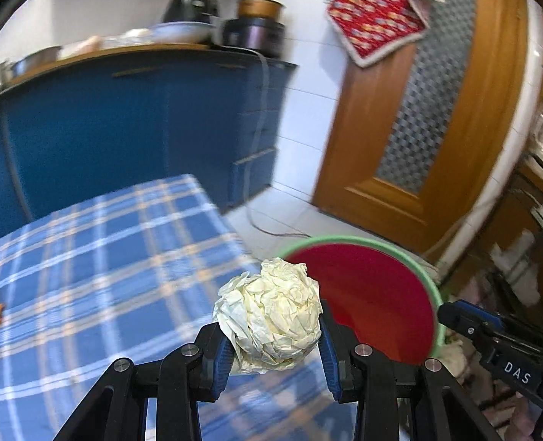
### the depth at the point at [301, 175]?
54.8 in

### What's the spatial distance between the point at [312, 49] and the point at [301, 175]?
29.8 in

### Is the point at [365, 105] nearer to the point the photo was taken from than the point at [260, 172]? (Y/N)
Y

